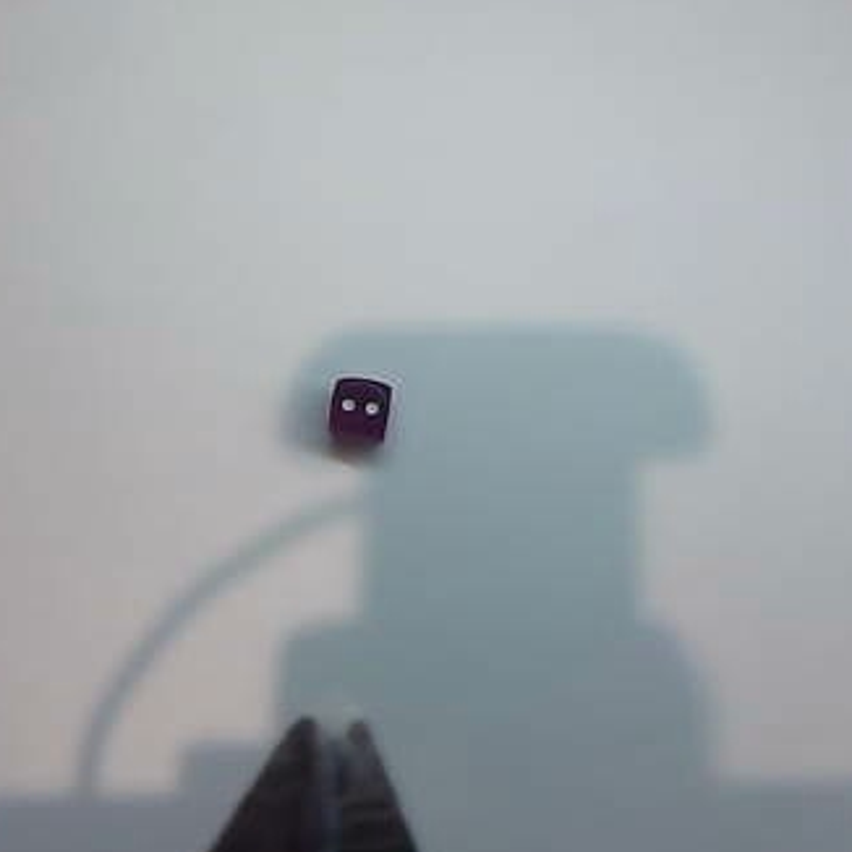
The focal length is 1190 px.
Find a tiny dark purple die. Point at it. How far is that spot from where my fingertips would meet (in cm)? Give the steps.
Where the fingertips would meet: at (330, 723), depth ~ 9.6 cm
Tiny dark purple die: at (359, 409), depth ~ 24.4 cm
Ahead = object depth - fingertip depth = 24.4 - 9.6 = 14.8 cm
Right of the fingertips ~ -0.8 cm
Down from the fingertips ~ -0.7 cm
Straight-line distance = sqrt(ahead**2 + right**2 + down**2) = sqrt(14.8**2 + (-0.8)**2 + (-0.7)**2) = 14.8 cm
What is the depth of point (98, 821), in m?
0.231
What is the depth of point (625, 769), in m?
0.239
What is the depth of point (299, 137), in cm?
27.3
